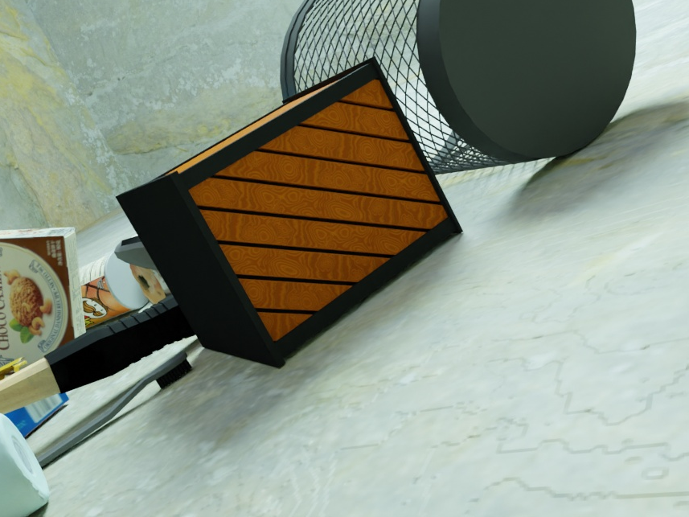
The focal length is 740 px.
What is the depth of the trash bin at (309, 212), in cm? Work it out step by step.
Endpoints: (173, 296), (423, 153)
Real size ≈ 21.4 cm
Size in the image = √((423 − 173)² + (296 − 153)²) = 288 px
Distance from the camera = focal length × real size ÷ size in the image = 740 × 21.4 ÷ 288 = 55.0 cm
